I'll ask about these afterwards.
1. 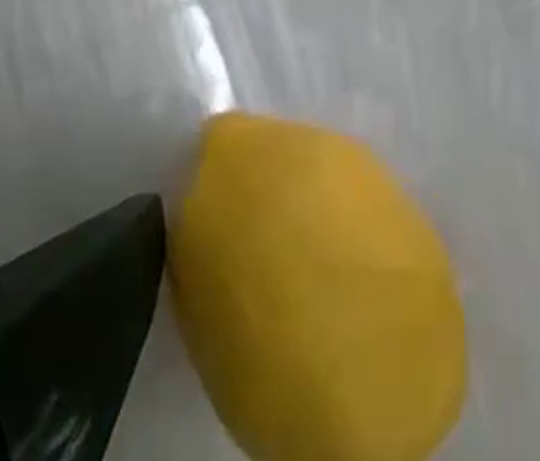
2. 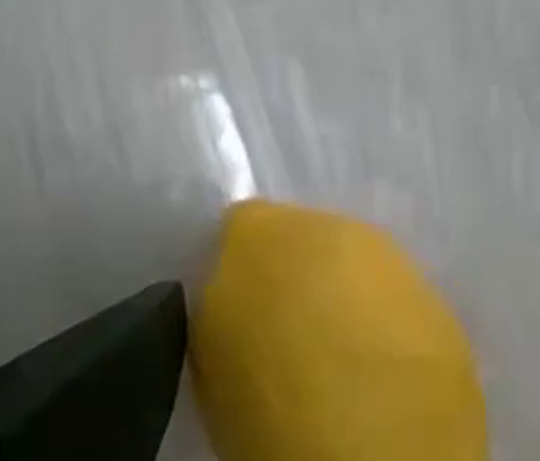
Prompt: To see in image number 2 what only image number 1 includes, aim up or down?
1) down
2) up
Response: 1) down

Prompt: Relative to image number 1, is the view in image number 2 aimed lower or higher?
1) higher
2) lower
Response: 1) higher

